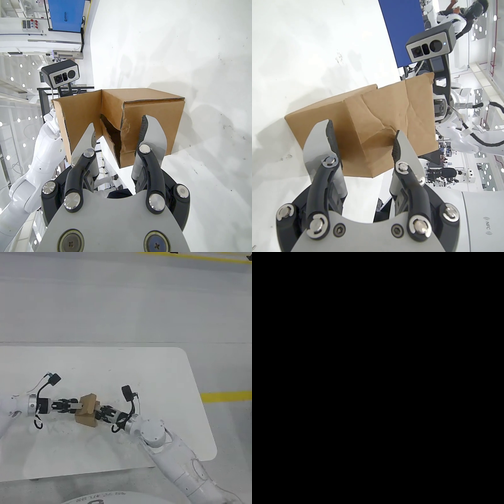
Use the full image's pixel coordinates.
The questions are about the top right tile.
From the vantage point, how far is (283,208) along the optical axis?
0.064 metres

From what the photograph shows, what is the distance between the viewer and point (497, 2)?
5.054 meters

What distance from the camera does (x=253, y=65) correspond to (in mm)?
115

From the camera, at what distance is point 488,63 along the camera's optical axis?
6.364 metres

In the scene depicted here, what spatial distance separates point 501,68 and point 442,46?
7993mm

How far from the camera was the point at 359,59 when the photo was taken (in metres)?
0.314

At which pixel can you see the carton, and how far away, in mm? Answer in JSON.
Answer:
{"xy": [373, 108], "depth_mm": 121}

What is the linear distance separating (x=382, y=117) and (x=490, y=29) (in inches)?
321.65

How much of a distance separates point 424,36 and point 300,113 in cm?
20.2

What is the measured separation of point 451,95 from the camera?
10.48 inches

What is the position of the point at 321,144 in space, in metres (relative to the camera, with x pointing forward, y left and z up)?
(0.094, 0.040, -0.013)

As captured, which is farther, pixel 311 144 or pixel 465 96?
pixel 465 96

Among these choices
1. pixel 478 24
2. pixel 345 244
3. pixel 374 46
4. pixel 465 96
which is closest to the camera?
pixel 345 244

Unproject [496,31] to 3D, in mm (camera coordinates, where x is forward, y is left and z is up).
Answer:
(5603, -4797, 3822)

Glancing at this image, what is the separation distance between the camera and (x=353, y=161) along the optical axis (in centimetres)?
13.5

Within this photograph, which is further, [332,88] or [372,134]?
[332,88]

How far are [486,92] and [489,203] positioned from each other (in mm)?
7284

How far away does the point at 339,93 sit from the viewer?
23.0 cm
